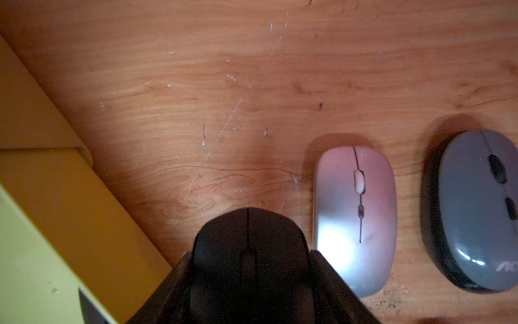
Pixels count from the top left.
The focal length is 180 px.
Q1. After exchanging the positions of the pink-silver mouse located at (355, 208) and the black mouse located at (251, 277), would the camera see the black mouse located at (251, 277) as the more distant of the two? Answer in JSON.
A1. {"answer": "yes"}

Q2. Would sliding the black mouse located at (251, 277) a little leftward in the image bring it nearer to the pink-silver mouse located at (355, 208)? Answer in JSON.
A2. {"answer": "no"}

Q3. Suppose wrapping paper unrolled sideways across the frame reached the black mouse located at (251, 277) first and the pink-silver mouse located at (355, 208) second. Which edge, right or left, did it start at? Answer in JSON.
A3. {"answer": "left"}

